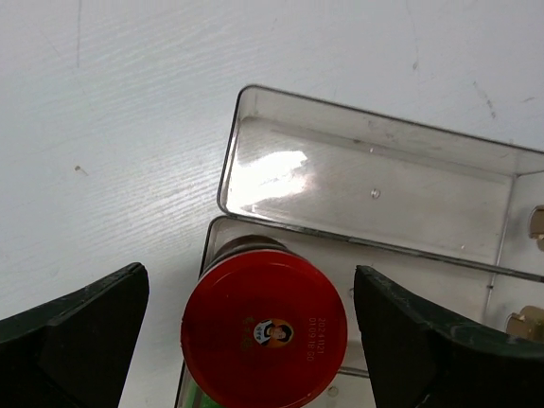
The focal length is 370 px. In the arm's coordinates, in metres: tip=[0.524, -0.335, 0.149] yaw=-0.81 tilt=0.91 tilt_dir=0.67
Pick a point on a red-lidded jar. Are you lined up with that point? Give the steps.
Red-lidded jar: pixel (264, 331)
Spot straight below the gripper: (249, 272)
Gap right in the image ≈ 0.005 m
Gap up in the image ≈ -0.023 m
Image right, in the arm's axes = (cos(yaw), sin(yaw)) = (cos(-0.81), sin(-0.81)) = (0.689, -0.724)
Image up, in the arm's axes = (-sin(yaw), cos(yaw)) = (0.724, 0.689)
Move = gap right × image right + gap up × image up = 0.005 × (0.689, -0.724) + (-0.023) × (0.724, 0.689) = (-0.013, -0.019) m
New position = tip + move = (0.524, -0.335) + (-0.013, -0.019) = (0.511, -0.354) m
Length of the move = √((-0.013)² + (-0.019)²) = 0.023 m
Lined up (within 0.02 m)? 0.023 ≥ 0.02, so no
